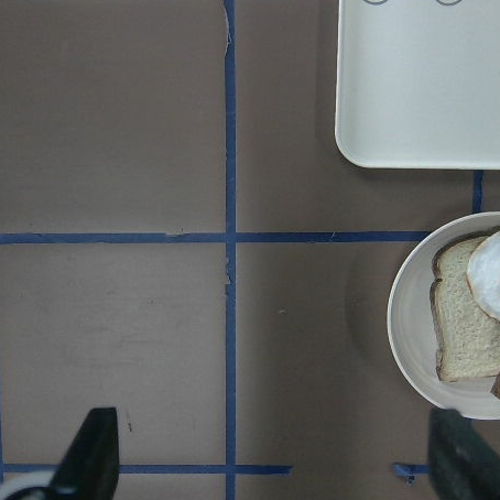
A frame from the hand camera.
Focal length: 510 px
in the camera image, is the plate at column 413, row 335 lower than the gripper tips no
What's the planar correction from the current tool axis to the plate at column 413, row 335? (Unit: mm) 164 millimeters right / 76 millimeters down
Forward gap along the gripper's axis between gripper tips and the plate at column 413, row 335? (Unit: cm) ~33.3 centimeters
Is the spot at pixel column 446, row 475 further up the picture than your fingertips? no
